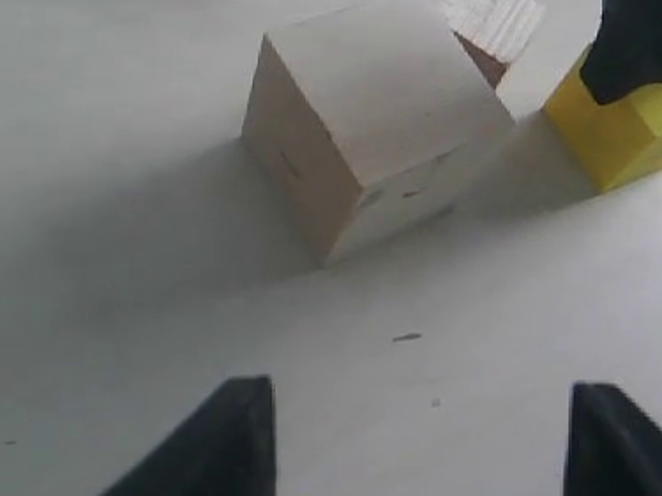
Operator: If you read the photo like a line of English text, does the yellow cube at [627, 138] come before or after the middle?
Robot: After.
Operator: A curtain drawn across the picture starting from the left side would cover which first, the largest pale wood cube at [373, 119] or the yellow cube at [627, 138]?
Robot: The largest pale wood cube.
